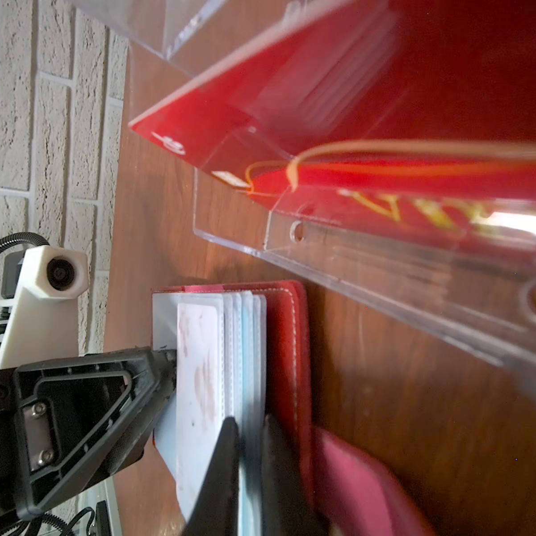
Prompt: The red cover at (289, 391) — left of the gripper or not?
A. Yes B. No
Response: B. No

